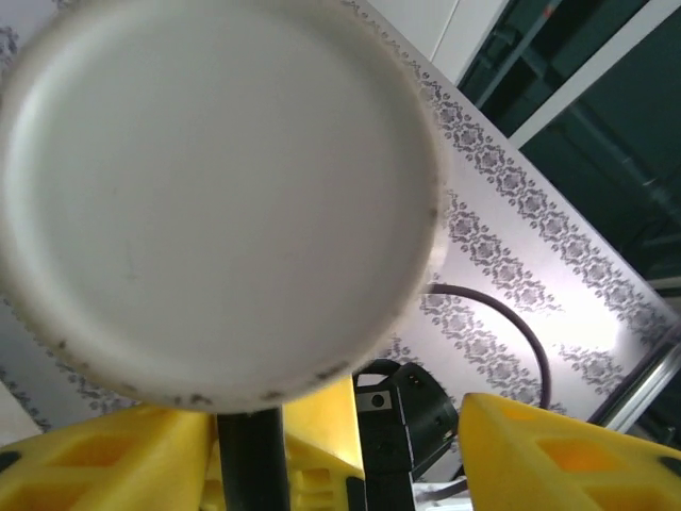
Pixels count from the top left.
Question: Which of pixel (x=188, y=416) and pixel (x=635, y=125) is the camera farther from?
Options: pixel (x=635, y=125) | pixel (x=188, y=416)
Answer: pixel (x=635, y=125)

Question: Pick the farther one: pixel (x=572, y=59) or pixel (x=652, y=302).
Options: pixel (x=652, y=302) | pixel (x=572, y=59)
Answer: pixel (x=572, y=59)

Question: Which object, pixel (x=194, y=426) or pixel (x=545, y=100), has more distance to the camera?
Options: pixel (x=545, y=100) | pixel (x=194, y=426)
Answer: pixel (x=545, y=100)

